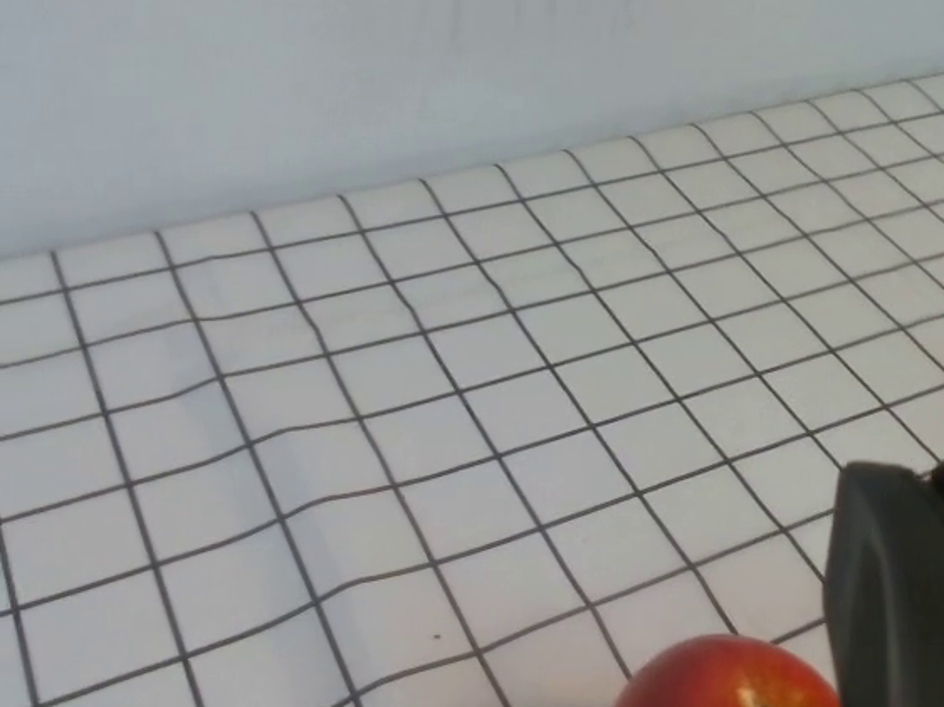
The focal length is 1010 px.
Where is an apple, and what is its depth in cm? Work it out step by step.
Pixel: (726, 679)
Edge pixels: (635, 674), (818, 674)
Apparent span = 818 - 635 = 183 px
True span ≈ 5.6 cm
Distance from the camera = focal length × true span / apparent span = 1010 × 5.6 / 183 = 30.9 cm
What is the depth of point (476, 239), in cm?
54.3
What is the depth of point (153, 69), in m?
0.465
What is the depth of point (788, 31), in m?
0.644
